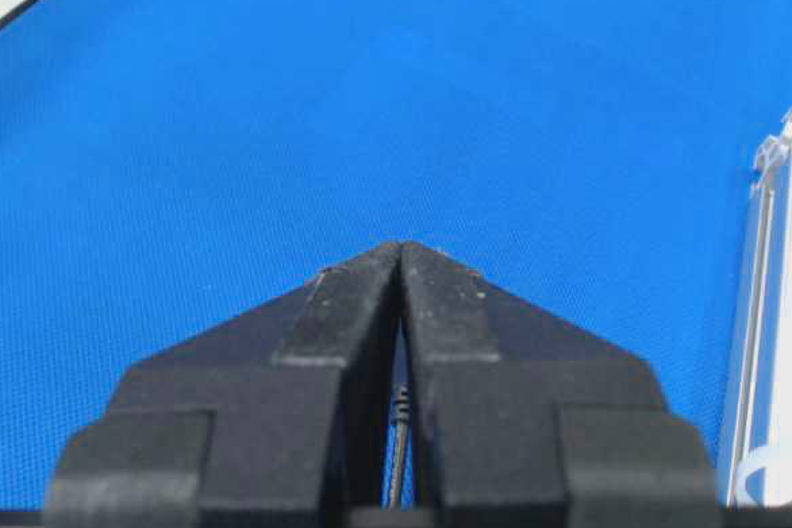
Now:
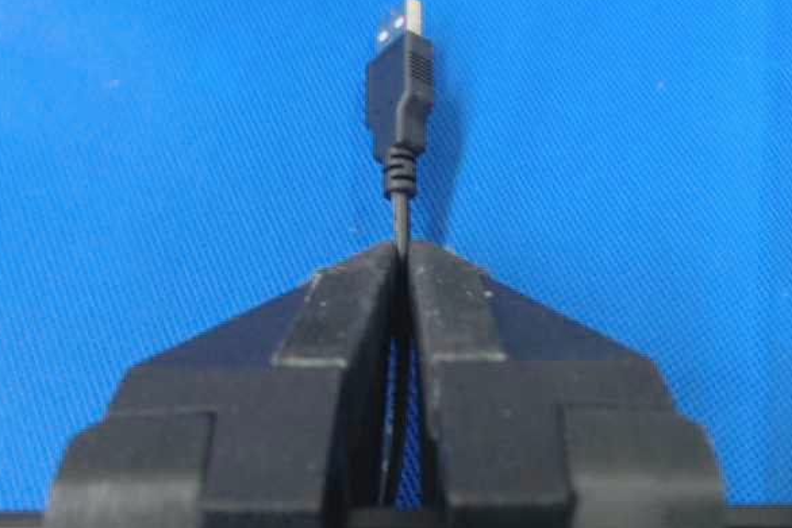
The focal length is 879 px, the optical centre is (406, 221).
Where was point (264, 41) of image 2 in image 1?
hidden
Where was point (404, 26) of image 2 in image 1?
hidden
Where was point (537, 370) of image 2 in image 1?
on the gripper
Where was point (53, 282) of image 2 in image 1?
hidden
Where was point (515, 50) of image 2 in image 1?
hidden
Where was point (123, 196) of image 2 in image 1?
hidden
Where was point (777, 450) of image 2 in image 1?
out of view
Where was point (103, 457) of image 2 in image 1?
on the gripper
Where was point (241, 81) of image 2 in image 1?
hidden
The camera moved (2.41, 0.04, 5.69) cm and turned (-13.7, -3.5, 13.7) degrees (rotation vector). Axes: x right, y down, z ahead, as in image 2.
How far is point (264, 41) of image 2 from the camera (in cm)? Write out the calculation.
Same point in image 1: hidden, so can't triangulate
Depth: about 19.5 cm
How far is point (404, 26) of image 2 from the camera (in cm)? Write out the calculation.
Same point in image 1: hidden, so can't triangulate
Depth: about 17.3 cm
